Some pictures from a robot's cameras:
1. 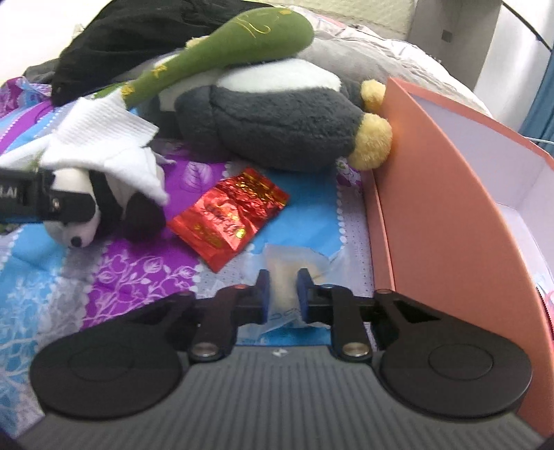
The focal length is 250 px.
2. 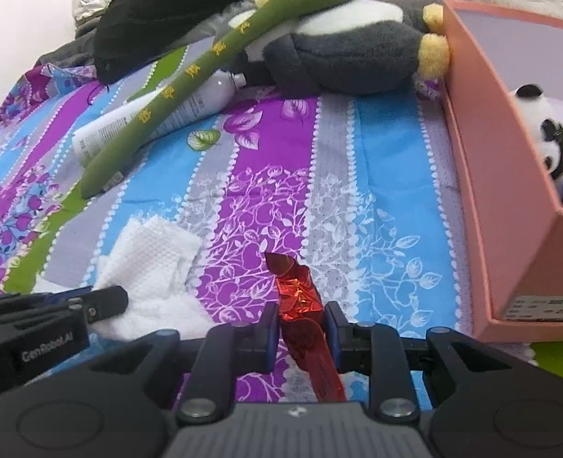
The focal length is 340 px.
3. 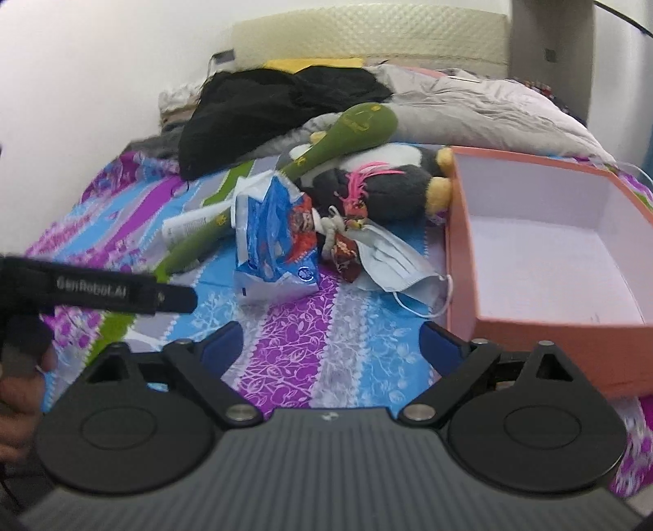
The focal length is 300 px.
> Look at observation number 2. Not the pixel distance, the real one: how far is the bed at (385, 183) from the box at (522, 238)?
Roughly 163 mm in a straight line.
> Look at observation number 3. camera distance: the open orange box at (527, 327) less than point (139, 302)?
no
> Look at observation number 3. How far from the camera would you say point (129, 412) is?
Depth: 47 mm.
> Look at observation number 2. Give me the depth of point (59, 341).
It's 120 mm away.
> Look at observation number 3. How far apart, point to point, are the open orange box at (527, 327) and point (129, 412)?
Somewhere around 202 mm.
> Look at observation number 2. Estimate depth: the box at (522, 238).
Maybe 127 mm.
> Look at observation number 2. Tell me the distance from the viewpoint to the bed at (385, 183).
Somewhere near 283 mm.
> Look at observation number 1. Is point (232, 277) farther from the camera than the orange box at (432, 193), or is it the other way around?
It's point (232, 277).
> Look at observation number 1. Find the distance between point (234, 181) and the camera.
227 mm or so.
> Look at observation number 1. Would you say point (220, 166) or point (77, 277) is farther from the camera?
Point (220, 166).
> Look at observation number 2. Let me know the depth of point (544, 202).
Its depth is about 104 mm.
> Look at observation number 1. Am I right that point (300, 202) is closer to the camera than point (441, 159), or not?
no
